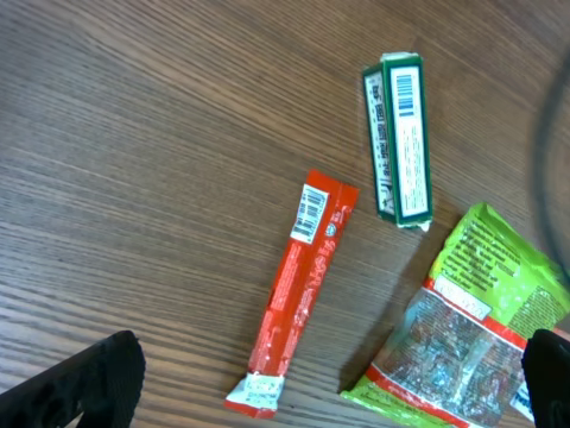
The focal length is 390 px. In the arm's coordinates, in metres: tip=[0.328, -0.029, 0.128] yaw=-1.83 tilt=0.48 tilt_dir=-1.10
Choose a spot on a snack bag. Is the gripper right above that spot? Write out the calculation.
Snack bag: at (442, 381)
Spot straight below the gripper: (247, 238)
Offset right in the image: about 0.131 m
Offset up in the image: about -0.106 m
Image right, in the arm's axes = (cos(yaw), sin(yaw)) = (cos(-1.83), sin(-1.83)) = (-0.256, -0.967)
Image up, in the arm's axes = (-sin(yaw), cos(yaw)) = (0.967, -0.256)
Move = offset right * image right + offset up * image up = 0.131 * (-0.256, -0.967) + (-0.106) * (0.967, -0.256) = (-0.136, -0.100) m
Target = tip + move = (0.328, -0.029) + (-0.136, -0.100) = (0.192, -0.129) m
Distance to move = sqrt((-0.136)^2 + (-0.100)^2) = 0.169 m
Lined up (within 0.02 m)? 0.169 >= 0.02, so no
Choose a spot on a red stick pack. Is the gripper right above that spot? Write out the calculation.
Red stick pack: at (328, 197)
Spot straight below the gripper: (247, 238)
Offset right in the image: about 0.050 m
Offset up in the image: about 0.024 m
Image right, in the arm's axes = (cos(yaw), sin(yaw)) = (cos(-1.83), sin(-1.83)) = (-0.256, -0.967)
Image up, in the arm's axes = (-sin(yaw), cos(yaw)) = (0.967, -0.256)
Move = offset right * image right + offset up * image up = 0.050 * (-0.256, -0.967) + 0.024 * (0.967, -0.256) = (0.010, -0.054) m
Target = tip + move = (0.328, -0.029) + (0.010, -0.054) = (0.338, -0.083) m
Distance to move = sqrt(0.010^2 + (-0.054)^2) = 0.055 m
Lined up (within 0.02 m)? 0.055 >= 0.02, so no
